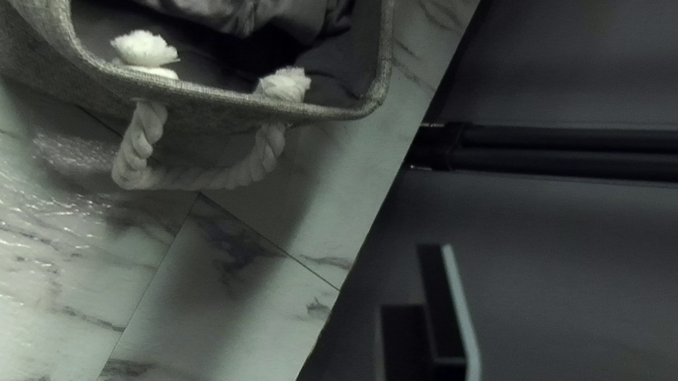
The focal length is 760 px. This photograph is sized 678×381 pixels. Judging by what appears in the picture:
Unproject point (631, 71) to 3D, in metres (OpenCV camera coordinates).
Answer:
(0.222, -0.090, 0.583)

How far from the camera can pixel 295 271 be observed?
57.3cm

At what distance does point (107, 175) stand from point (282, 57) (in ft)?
0.445

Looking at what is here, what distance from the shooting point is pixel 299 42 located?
1.641 ft

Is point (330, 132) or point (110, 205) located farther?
point (330, 132)

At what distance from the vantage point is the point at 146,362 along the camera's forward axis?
0.494 m

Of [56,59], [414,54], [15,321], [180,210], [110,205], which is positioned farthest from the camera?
[414,54]

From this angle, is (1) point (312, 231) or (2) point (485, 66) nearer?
(1) point (312, 231)

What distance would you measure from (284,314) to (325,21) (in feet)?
0.715

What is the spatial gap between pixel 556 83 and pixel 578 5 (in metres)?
0.075

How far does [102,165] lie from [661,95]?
15.49 inches

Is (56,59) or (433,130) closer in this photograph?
(56,59)

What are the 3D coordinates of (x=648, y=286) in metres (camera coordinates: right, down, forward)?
(0.201, 0.063, 0.487)

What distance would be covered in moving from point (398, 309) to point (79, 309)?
0.370 meters

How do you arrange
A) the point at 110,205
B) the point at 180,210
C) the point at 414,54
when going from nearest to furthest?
the point at 110,205
the point at 180,210
the point at 414,54

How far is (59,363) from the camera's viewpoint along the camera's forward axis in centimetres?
45.5

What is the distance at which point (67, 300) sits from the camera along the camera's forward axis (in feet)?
1.498

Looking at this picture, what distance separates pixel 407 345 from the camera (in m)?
0.123

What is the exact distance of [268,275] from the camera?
55.6 centimetres

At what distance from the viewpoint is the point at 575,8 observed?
645 mm

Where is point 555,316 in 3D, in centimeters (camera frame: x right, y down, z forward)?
(15.0, 8.8, 51.7)

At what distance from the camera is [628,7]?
2.009 feet

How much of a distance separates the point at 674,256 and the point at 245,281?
0.291 meters
